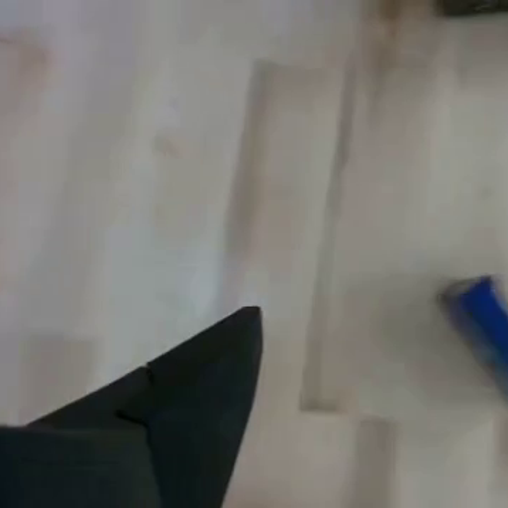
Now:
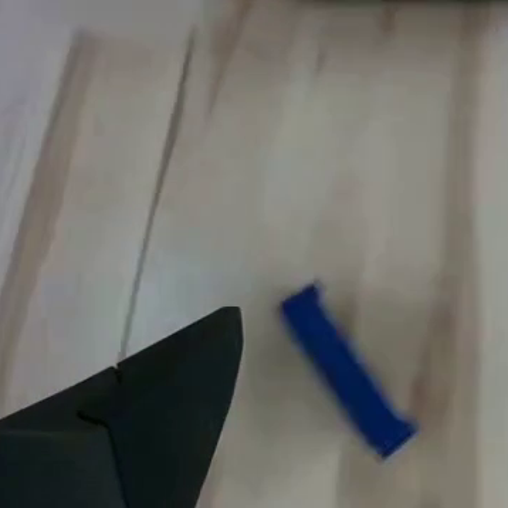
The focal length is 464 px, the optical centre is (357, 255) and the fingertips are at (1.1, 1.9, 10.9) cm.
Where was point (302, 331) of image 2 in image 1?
[475, 316]
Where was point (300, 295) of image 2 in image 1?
[477, 285]
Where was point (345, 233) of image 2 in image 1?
[493, 229]
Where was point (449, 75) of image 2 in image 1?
out of view
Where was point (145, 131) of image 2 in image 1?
[318, 145]
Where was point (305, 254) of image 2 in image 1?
[459, 249]
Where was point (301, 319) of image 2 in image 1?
[475, 306]
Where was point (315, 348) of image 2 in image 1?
[481, 331]
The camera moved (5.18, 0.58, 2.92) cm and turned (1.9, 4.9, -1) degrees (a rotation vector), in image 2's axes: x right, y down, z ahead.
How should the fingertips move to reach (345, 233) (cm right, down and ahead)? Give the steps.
Match in image 1: (493, 229)
Lens distortion: small
Corrected for the turn = (493, 229) rotated by (-1.9, -4.9, 1) degrees = (451, 247)
Parallax in x = 451 − 345 = 106 px
Pixels from centre = 451 − 357 = 94 px
Depth = (focal length × move right − pixels from centre × move ahead) ÷ parallax = (464 × 5.18 − 94 × 2.92) ÷ 106 = (2403.52 − 274.48) ÷ 106 = 2129.04 ÷ 106 = 20.1 cm
Right of the camera = (x − centre x) × depth ÷ focal length = (345 − 357) × 20.1 ÷ 464 = -0.5 cm
Down from the camera = (y − centre y) × depth ÷ focal length = (233 − 255) × 20.1 ÷ 464 = -1.0 cm
From the fingertips = (right, down, depth) − fingertips = (-0.5, -1.0, 20.1) − (1.1, 1.9, 10.9) = (-1.6, -2.9, 9.2) cm
Is that point where the fingertips would close? no
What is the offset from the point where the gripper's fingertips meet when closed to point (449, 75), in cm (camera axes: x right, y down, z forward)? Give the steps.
Match in image 1: out of view, so can't triangulate
Estimated depth ≈ 22.8 cm
Right of the camera = (x − centre x) × depth ÷ focal length = (449 − 357) × 22.8 ÷ 464 = 4.5 cm
Down from the camera = (y − centre y) × depth ÷ focal length = (75 − 255) × 22.8 ÷ 464 = -8.8 cm
From the fingertips = (right, down, depth) − fingertips = (4.5, -8.8, 22.8) − (1.1, 1.9, 10.9) = (3.4, -10.7, 11.9) cm
Is that point where the fingertips would close? no
